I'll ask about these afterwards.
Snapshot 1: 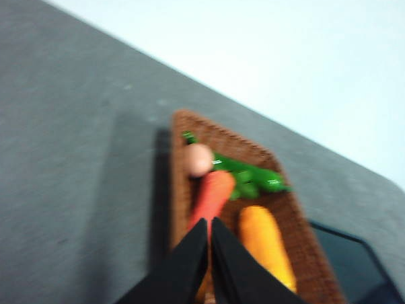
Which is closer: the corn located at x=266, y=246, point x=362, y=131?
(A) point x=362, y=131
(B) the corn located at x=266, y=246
(B)
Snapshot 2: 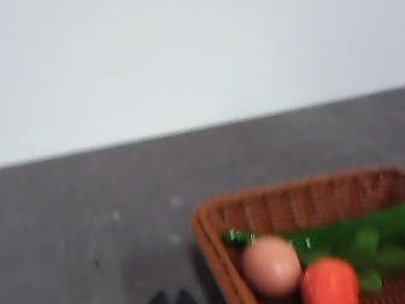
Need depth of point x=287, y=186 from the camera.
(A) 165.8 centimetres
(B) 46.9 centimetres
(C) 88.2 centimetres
(B)
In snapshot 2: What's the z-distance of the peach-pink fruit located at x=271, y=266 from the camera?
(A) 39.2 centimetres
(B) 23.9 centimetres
(A)
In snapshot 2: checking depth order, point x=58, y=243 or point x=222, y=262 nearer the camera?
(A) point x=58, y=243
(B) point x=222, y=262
(B)
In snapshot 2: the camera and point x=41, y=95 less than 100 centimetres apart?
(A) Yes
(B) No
(A)
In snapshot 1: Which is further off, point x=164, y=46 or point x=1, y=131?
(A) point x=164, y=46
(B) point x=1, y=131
(A)
